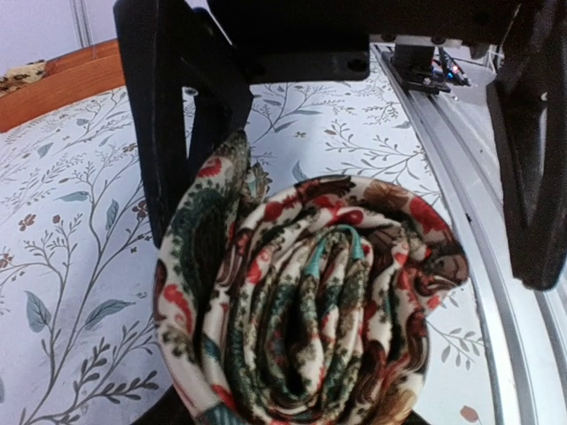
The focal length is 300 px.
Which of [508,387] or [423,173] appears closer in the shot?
[508,387]

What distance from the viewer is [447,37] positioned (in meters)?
0.080

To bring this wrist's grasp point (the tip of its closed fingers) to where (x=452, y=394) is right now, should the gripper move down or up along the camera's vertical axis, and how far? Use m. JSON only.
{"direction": "down", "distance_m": 0.020}

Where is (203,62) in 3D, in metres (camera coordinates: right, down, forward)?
(-0.025, -0.047, 0.088)

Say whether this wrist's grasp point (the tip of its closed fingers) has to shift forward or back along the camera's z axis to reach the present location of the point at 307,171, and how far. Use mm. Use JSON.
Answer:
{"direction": "forward", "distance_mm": 105}

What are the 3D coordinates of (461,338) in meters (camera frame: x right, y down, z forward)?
(0.078, 0.056, 0.106)

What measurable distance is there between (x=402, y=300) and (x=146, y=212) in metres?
0.152

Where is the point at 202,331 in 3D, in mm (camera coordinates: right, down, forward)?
(-15, 23, 53)

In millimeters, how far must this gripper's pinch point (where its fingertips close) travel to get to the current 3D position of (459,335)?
79

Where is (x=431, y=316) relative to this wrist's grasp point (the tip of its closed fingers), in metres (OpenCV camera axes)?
(0.066, -0.004, 0.022)

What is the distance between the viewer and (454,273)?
0.074 metres

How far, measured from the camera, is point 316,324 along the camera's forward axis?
6.3 centimetres

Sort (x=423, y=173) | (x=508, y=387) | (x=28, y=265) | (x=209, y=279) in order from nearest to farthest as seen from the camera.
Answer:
(x=209, y=279) → (x=508, y=387) → (x=28, y=265) → (x=423, y=173)

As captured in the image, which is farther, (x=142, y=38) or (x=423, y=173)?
(x=423, y=173)

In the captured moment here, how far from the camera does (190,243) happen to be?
0.060 metres

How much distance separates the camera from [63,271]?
0.434ft

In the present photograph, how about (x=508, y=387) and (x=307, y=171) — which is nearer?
(x=508, y=387)

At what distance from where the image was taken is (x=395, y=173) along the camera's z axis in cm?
19.7

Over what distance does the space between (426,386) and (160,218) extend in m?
0.111

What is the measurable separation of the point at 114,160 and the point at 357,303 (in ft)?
0.715

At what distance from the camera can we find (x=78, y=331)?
0.108 metres

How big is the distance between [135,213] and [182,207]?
12.2 centimetres

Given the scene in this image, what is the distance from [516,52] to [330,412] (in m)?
0.109

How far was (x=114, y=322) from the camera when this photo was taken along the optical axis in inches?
4.47

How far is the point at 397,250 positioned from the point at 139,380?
0.341 ft

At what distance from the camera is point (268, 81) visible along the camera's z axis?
11.8cm

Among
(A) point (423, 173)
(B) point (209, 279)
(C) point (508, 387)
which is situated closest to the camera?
(B) point (209, 279)
